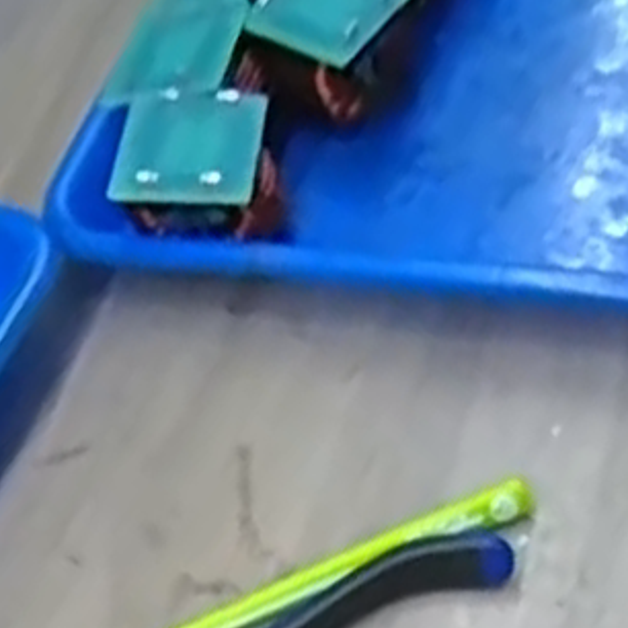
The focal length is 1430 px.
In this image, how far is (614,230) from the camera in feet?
1.58

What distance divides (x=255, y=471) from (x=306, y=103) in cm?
15.4

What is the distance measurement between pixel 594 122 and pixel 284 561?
20.3cm

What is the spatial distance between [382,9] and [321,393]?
0.459ft

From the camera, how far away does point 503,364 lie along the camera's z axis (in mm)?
454

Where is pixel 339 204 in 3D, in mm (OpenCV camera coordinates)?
(9, -39, 514)

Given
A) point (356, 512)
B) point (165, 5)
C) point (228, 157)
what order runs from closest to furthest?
point (356, 512) → point (228, 157) → point (165, 5)

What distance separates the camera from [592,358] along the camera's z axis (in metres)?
0.45

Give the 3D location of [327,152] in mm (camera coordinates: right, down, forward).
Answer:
(5, -59, 536)

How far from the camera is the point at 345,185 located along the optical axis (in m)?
0.52

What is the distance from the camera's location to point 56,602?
0.43 meters

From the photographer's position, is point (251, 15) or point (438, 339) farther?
point (251, 15)

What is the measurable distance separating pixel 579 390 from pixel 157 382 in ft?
0.46

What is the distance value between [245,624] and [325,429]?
0.247ft

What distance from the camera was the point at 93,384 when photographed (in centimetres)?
48.2

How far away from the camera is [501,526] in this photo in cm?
40.7

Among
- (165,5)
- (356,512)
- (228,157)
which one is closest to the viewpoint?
(356,512)

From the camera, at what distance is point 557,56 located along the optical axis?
543 mm

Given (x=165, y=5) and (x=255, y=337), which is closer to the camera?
(x=255, y=337)

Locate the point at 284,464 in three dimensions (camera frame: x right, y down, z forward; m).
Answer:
(-0.009, 0.047, 0.444)

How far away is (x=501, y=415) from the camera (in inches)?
17.46

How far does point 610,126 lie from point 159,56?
0.528ft

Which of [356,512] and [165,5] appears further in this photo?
[165,5]
